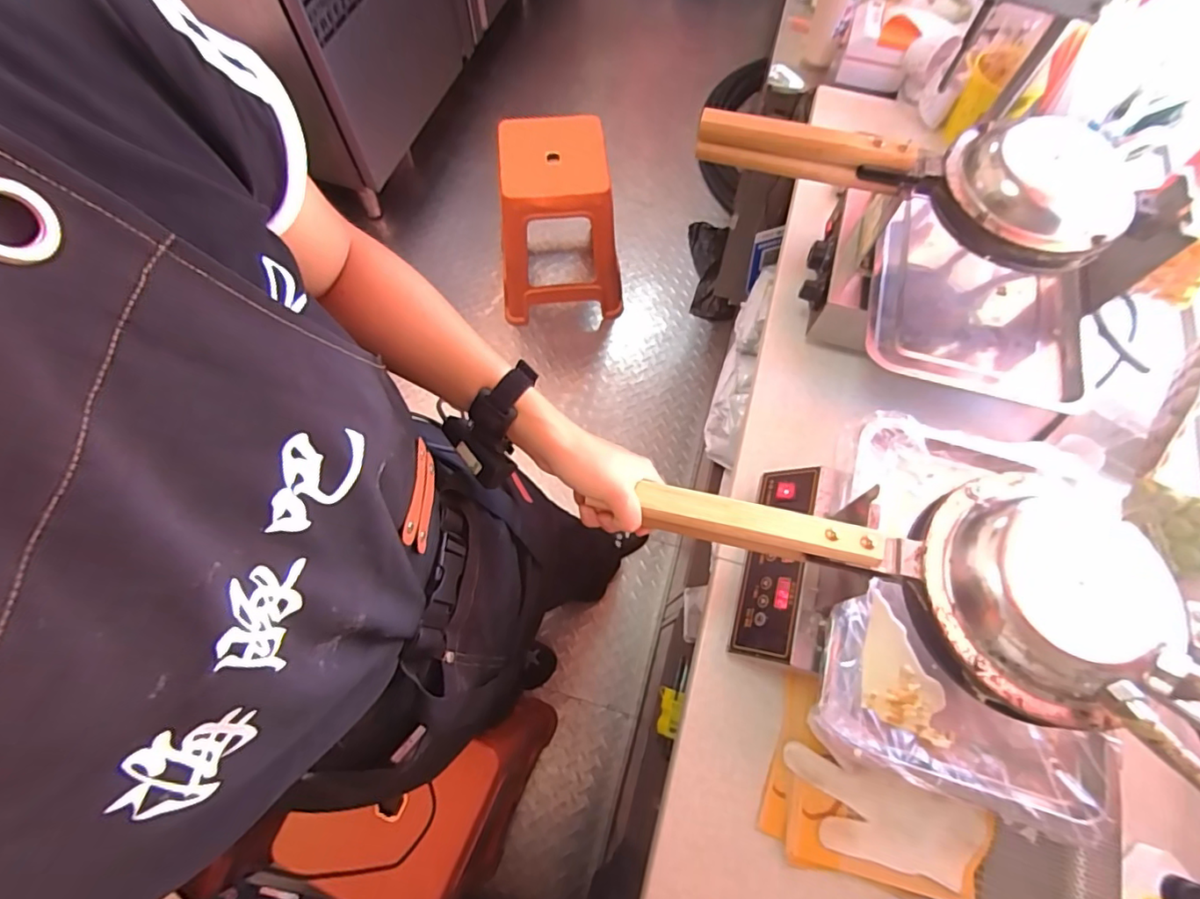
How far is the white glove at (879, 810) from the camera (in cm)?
55.5
